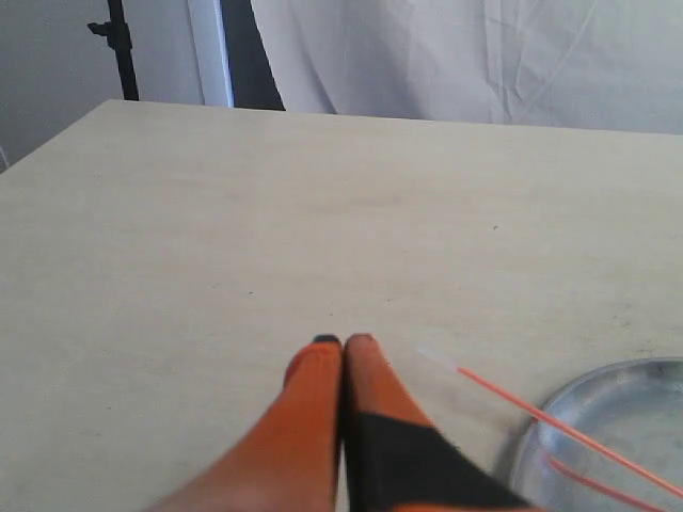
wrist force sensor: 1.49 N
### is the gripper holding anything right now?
no, its orange fingers look closed with nothing between them.

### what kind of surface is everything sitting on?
a pale wooden tabletop

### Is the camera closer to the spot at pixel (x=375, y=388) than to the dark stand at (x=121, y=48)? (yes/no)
yes

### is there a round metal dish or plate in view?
yes, part of a round metal dish is at the lower right.

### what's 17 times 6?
17 times 6 is 102.

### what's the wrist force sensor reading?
the wrist force sensor reads 1.49 N.

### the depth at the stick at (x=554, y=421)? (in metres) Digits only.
0.293

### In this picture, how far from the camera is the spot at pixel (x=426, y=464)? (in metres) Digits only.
0.069

